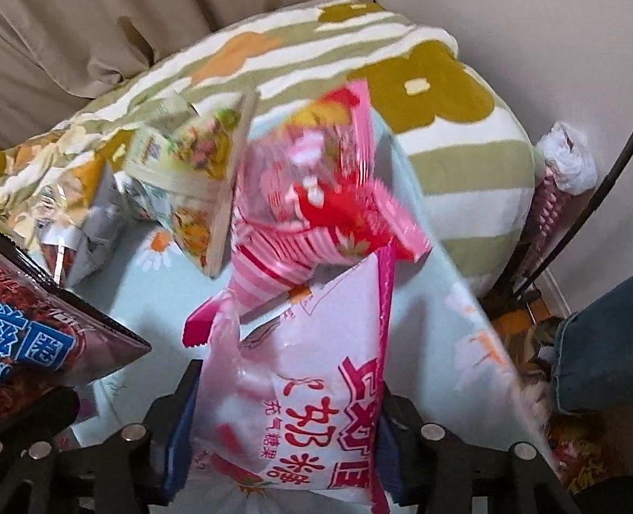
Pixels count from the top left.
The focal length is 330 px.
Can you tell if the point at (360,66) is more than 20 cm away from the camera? Yes
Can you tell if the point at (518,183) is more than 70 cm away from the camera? No
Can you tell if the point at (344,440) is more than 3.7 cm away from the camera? Yes
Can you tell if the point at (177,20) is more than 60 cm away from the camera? Yes
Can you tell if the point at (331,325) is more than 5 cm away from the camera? Yes
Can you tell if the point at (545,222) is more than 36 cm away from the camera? Yes
